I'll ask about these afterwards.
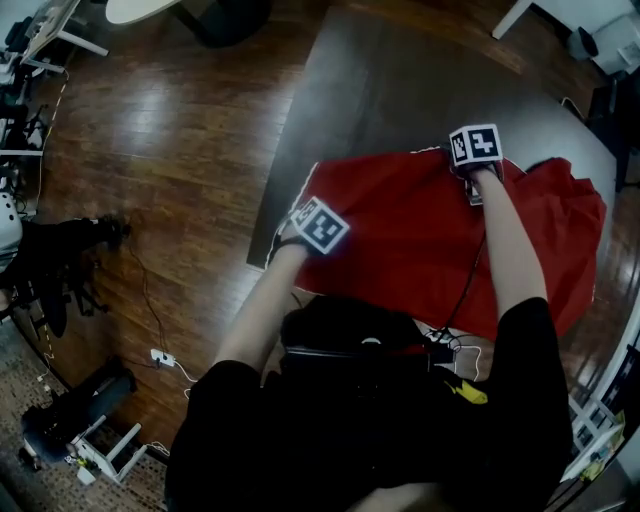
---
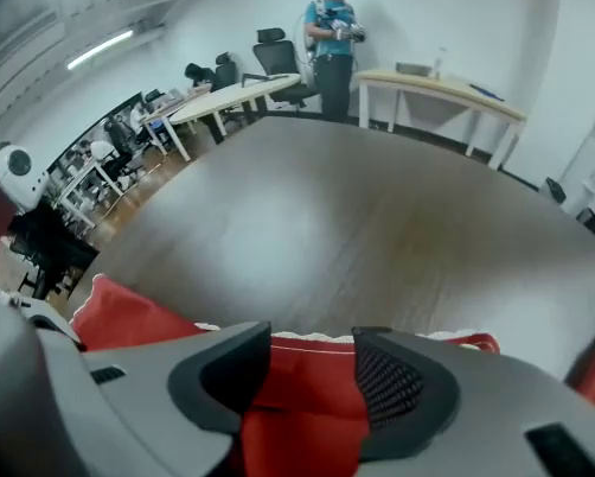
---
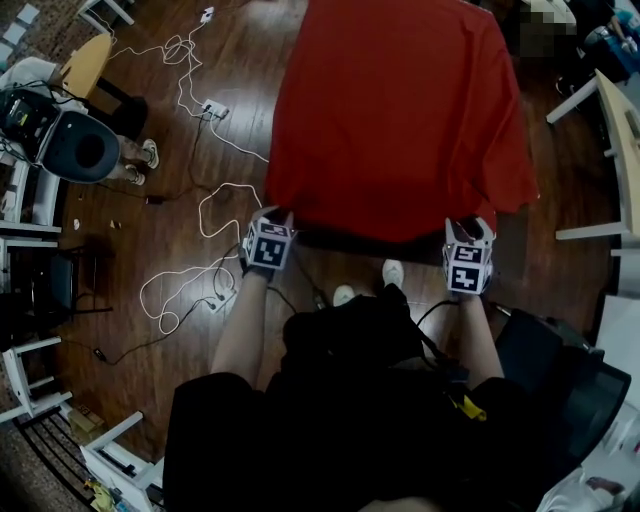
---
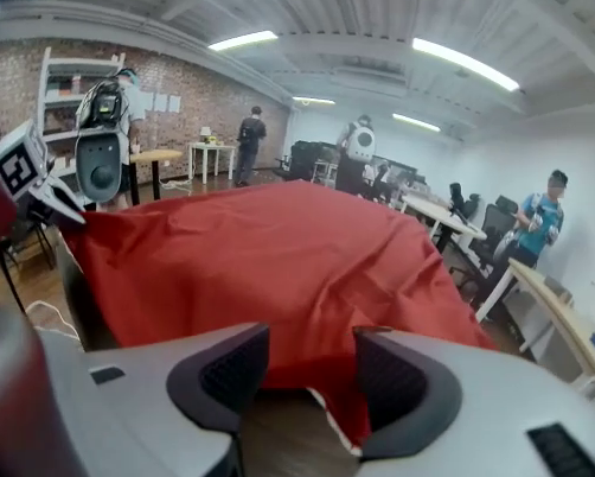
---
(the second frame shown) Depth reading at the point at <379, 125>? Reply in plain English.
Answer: About 174.4 centimeters from the camera.
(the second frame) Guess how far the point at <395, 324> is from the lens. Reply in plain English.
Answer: Maybe 13.4 centimeters.
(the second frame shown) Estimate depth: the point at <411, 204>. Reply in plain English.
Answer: Maybe 19.3 centimeters.
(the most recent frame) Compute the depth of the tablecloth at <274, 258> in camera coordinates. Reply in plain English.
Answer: It's roughly 34.9 centimeters from the lens.
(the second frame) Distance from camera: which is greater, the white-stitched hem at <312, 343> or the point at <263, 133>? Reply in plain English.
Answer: The point at <263, 133> sits farther back.
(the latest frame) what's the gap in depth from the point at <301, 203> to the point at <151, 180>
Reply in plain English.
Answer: I'd say 208.6 centimeters.
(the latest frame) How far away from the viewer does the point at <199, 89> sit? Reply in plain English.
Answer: 272.4 centimeters or so.
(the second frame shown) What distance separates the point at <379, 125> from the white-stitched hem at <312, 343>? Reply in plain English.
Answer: Around 233.6 centimeters.
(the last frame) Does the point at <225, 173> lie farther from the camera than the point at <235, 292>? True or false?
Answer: true
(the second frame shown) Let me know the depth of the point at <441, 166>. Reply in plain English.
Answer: Looks like 21.9 centimeters.
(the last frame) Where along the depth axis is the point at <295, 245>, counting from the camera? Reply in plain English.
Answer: Estimated at 40.7 centimeters.
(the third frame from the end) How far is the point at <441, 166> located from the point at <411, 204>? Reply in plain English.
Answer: Looks like 11.4 centimeters.
